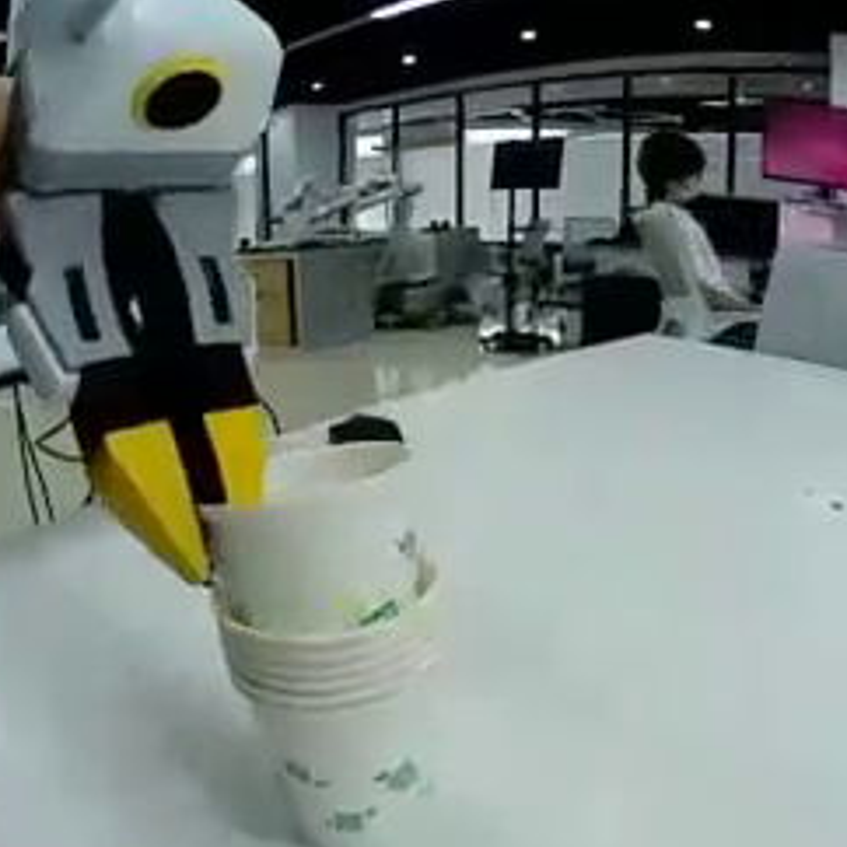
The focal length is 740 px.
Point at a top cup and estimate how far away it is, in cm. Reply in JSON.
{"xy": [320, 558], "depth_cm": 19.2}
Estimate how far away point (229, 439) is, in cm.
20.1
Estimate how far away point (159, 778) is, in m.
0.284
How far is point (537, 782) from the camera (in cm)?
29.5
